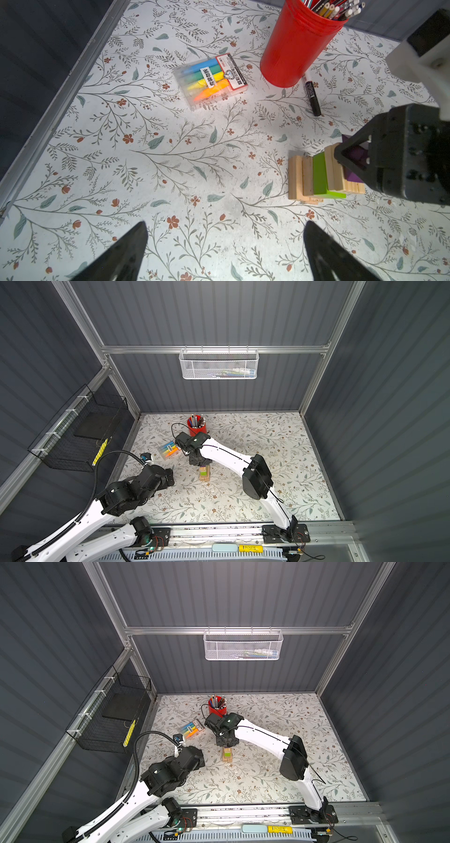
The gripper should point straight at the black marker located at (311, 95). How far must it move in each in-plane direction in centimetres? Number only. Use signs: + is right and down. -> 20.7, -1.1
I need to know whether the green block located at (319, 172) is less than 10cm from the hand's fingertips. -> nope
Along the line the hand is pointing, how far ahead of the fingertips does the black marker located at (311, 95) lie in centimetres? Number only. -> 31.2
